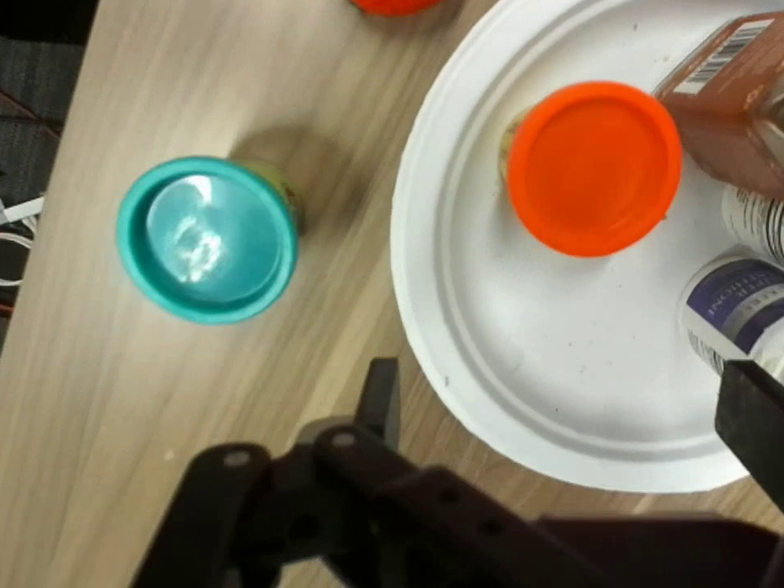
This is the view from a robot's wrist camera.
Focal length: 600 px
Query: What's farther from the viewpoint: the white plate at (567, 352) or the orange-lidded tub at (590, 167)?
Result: white plate
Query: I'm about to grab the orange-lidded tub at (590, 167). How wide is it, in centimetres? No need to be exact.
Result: 5
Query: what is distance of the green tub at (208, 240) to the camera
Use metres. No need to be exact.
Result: 0.18
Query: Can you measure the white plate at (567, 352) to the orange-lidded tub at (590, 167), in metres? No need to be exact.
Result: 0.10
